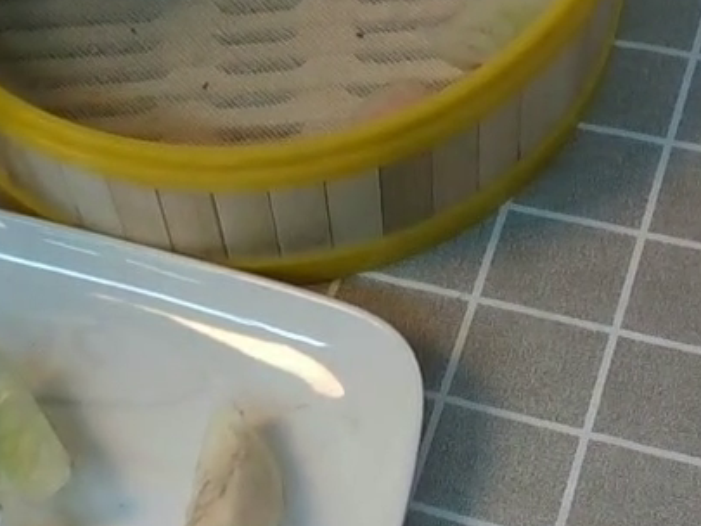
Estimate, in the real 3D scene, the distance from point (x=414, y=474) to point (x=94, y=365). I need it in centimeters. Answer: Approx. 11.4 centimeters.
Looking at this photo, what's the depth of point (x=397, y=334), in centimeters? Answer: Approx. 49.3 centimeters.
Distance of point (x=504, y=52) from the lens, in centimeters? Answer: Approx. 49.7 centimeters.
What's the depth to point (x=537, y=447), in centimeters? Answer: Approx. 50.2 centimeters.
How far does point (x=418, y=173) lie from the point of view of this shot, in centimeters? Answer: Approx. 50.8 centimeters.
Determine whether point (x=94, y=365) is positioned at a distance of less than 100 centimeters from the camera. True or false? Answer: True.
